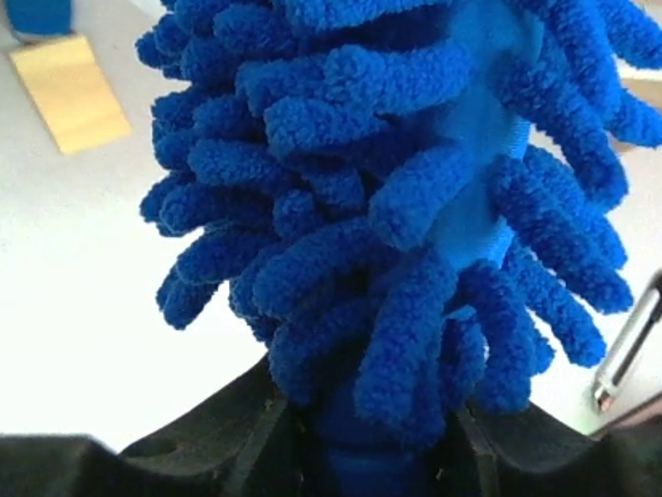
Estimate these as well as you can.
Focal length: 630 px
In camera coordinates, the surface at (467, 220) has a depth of 89 mm.
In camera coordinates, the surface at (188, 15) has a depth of 100 mm.
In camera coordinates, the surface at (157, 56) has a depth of 120 mm.
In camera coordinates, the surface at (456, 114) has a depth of 87 mm.
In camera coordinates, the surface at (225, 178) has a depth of 97 mm.
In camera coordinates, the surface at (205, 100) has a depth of 104 mm.
